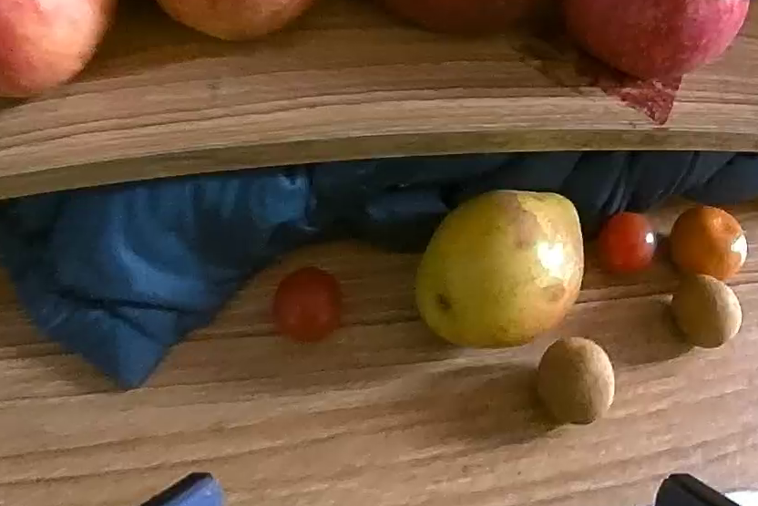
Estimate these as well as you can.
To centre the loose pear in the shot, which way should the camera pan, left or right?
Right
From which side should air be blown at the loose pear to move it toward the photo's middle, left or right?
Right
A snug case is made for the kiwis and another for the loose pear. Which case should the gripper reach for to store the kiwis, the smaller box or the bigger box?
The smaller box
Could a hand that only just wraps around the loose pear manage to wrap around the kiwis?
Yes
